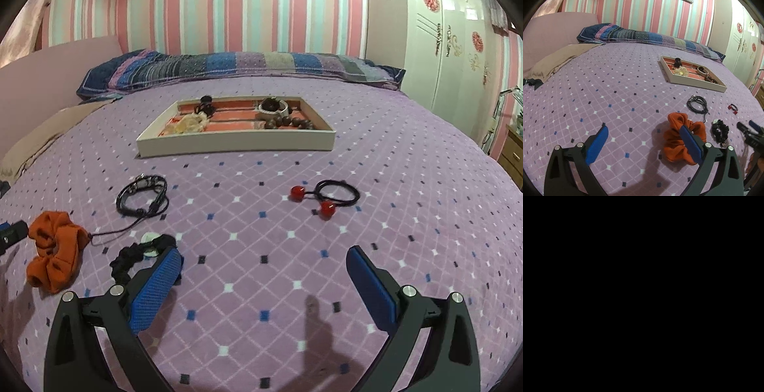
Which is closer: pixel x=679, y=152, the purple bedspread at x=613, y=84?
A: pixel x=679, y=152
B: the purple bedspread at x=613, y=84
A
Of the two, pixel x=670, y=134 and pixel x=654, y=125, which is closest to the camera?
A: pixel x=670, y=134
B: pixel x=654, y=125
A
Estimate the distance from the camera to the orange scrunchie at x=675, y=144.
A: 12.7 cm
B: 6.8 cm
A
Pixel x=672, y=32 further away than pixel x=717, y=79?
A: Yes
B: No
A
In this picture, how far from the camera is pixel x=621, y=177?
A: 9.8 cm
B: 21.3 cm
A
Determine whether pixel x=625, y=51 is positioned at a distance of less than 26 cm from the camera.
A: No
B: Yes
A
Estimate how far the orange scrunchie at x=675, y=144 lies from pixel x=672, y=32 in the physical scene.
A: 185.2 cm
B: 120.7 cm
A
